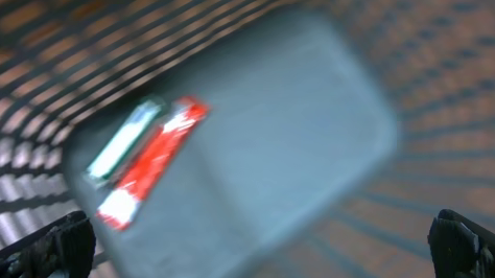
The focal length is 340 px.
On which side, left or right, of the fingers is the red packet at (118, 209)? left
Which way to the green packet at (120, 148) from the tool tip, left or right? left
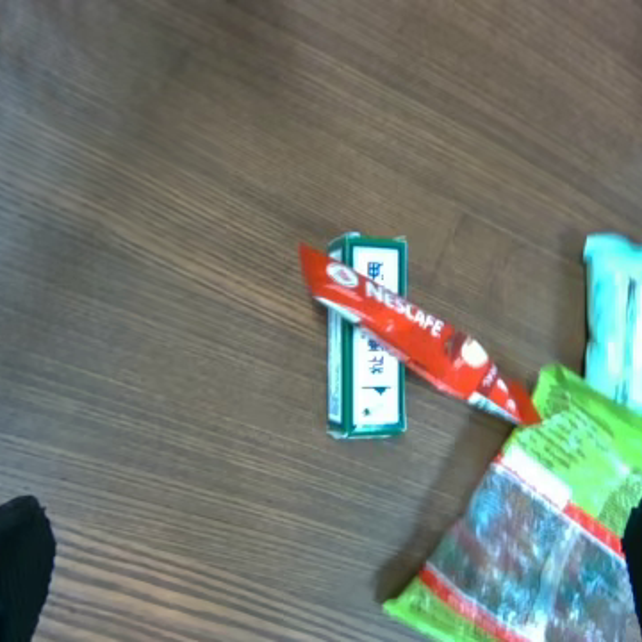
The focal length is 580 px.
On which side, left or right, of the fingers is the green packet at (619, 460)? right
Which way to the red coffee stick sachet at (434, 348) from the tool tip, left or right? right
